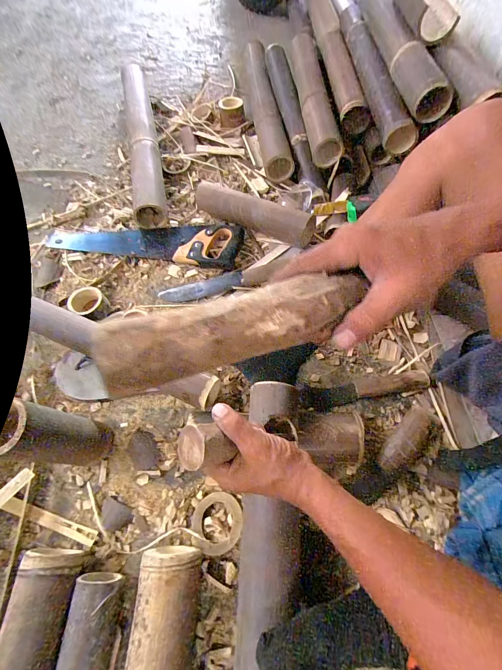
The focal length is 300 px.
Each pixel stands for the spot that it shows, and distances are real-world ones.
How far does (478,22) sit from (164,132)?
800 millimetres

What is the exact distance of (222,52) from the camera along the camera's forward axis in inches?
42.87

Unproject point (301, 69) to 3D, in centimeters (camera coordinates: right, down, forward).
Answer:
(13.5, -70.2, 80.6)

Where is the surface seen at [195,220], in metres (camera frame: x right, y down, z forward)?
(-0.134, -0.277, 0.739)

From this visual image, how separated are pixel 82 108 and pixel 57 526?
1.104 meters

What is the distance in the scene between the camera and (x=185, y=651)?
390 mm

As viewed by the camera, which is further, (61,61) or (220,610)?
(61,61)

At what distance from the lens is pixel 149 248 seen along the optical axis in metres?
0.694

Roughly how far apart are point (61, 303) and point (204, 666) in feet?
2.082

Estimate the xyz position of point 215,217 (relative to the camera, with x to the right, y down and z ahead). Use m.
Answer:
(-0.085, -0.277, 0.717)

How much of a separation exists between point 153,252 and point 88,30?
1.020 meters

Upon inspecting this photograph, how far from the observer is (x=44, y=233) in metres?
0.715

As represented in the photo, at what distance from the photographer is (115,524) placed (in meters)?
0.468

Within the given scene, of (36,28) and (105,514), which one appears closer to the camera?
(105,514)

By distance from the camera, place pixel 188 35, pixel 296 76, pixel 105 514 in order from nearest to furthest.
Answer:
pixel 105 514 → pixel 296 76 → pixel 188 35

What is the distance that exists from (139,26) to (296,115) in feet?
2.646

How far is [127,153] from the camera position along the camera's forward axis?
0.844m

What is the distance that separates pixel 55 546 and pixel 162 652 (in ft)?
0.719

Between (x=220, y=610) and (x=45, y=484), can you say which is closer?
(x=220, y=610)

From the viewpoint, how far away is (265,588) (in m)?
0.366

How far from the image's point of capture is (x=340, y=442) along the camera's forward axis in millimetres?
466

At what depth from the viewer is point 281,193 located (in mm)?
776

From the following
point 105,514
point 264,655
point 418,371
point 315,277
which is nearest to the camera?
point 315,277
